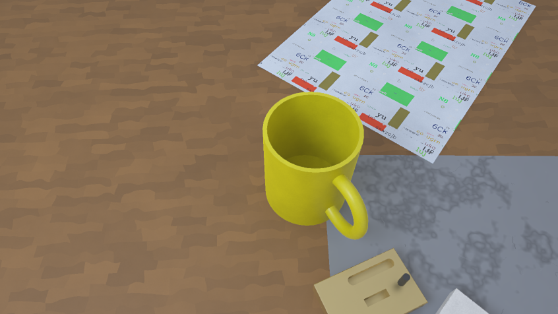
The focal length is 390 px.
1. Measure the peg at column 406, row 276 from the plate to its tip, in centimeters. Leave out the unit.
1.5
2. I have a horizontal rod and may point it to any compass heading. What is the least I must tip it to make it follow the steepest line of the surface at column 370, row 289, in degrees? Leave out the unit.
0
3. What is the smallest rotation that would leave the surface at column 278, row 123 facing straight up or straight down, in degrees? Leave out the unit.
90
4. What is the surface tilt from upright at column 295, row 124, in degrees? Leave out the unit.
0
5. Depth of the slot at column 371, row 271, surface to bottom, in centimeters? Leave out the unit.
0.6
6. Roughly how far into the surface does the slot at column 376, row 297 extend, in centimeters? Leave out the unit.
0.8
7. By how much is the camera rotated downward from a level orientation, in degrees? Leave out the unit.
57
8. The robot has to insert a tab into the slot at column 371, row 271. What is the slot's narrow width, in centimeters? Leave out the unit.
0.7
